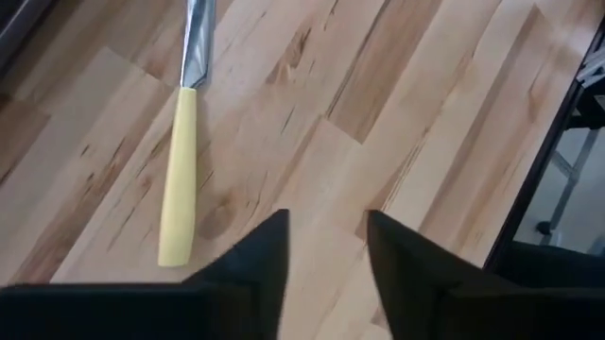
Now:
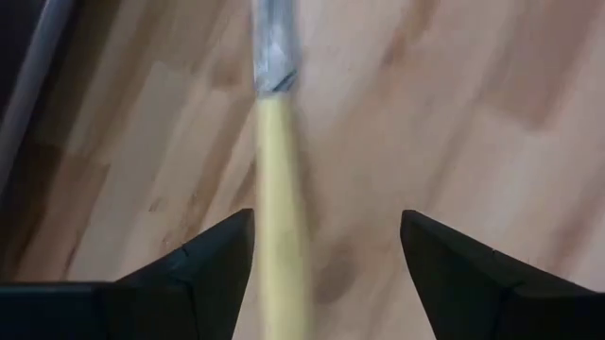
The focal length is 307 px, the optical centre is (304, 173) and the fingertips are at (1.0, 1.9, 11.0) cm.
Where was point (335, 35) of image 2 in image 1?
[235, 58]
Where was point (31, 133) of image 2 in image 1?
out of view
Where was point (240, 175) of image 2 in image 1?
[156, 138]
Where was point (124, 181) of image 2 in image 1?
[62, 129]
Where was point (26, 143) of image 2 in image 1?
out of view
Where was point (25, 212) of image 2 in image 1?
out of view
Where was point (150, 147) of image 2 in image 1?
[88, 108]
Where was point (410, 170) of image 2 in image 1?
[278, 152]
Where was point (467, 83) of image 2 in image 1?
[319, 104]
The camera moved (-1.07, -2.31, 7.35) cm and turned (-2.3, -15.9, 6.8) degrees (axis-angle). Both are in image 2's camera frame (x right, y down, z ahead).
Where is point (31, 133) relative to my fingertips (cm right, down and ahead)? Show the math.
In image 1: out of view, so can't triangulate
Depth by eye ≈ 12.2 cm
Right of the camera ≈ -11.0 cm
Down from the camera ≈ -1.6 cm
Offset = (right, down, depth) - fingertips = (-11.0, -1.6, 12.2) - (1.0, 1.9, 11.0) = (-12.0, -3.5, 1.2) cm
Between the fingers? no
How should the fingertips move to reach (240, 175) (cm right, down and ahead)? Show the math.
In image 1: (156, 138)
Lens distortion: small
With the camera's turn undone = (156, 138) rotated by (2.3, 15.9, -6.8) degrees = (247, 141)
Parallax in y = 141 - 175 = -34 px
Pixels from centre = 141 - 173 = -32 px
Depth = (focal length × move down - pixels from centre × move ahead) / parallax = (307 × (-2.31) - (-32) × 7.35) / (-34) = (-709.17 - (-235.2)) / (-34) = -473.97 / (-34) = 13.9 cm
Right of the camera = (x - centre x) × depth / focal length = (240 - 304) × 13.9 / 307 = -2.9 cm
Down from the camera = (y - centre y) × depth / focal length = (175 - 173) × 13.9 / 307 = 0.1 cm
Offset = (right, down, depth) - fingertips = (-2.9, 0.1, 13.9) - (1.0, 1.9, 11.0) = (-3.9, -1.8, 2.9) cm
Between the fingers? no
